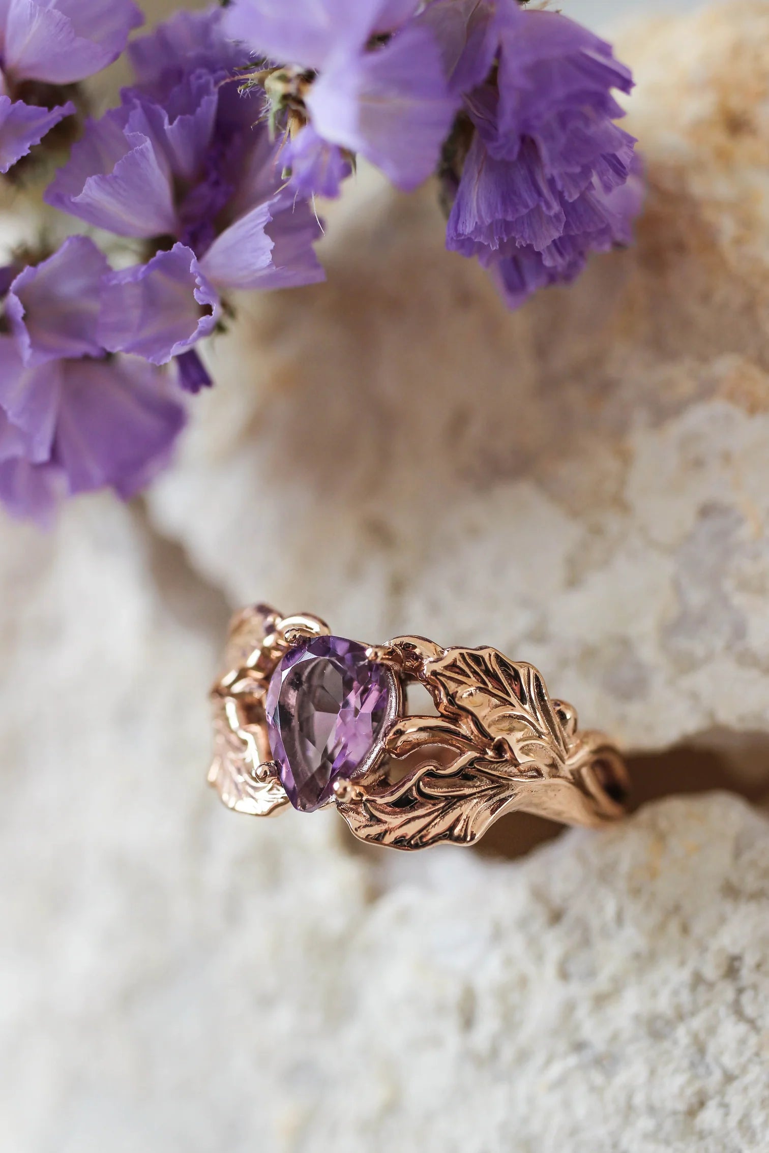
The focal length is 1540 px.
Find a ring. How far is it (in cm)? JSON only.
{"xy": [392, 753], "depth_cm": 7.4}
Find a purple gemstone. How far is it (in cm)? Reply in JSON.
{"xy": [327, 715], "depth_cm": 7.4}
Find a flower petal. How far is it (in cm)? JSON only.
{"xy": [389, 106], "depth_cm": 6.3}
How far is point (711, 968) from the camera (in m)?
0.077
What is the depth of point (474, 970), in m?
0.083
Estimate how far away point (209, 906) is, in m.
0.092
